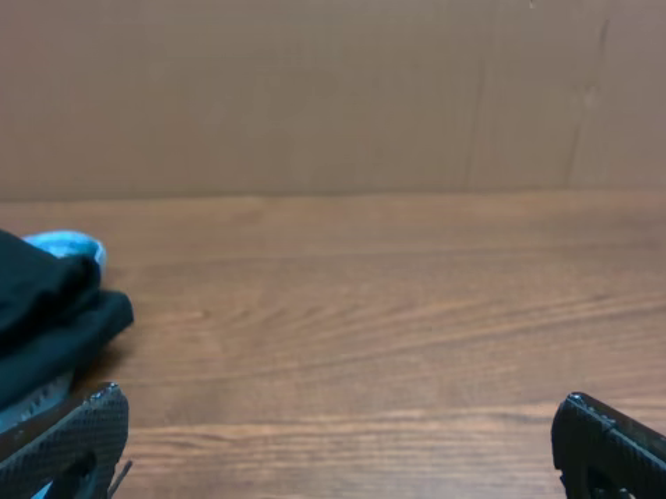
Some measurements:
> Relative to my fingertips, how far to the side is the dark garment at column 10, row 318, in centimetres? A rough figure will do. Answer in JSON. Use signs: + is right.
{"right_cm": -19}
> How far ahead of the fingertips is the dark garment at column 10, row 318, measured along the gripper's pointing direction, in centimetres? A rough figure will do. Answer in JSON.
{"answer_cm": 14}
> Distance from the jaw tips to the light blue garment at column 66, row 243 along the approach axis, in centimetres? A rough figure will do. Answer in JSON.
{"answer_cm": 27}
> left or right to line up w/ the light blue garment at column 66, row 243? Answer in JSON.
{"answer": "left"}
